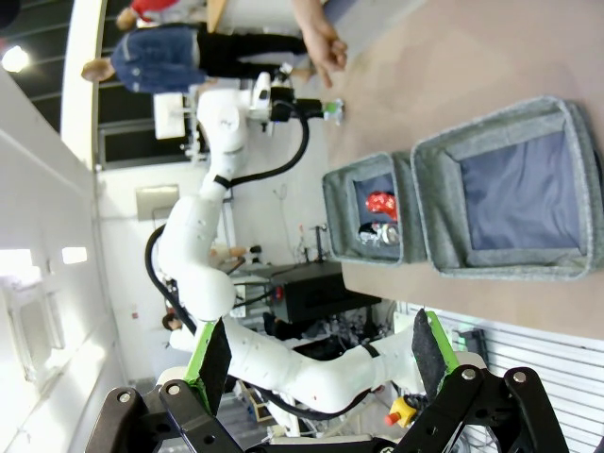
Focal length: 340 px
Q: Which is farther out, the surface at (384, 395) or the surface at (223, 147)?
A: the surface at (384, 395)
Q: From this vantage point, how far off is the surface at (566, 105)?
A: approximately 29 cm
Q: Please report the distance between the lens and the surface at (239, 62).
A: approximately 229 cm
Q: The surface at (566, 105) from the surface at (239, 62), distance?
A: approximately 240 cm
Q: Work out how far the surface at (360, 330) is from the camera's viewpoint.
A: approximately 266 cm
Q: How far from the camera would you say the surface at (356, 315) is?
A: approximately 265 cm
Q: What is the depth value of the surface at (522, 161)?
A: approximately 43 cm
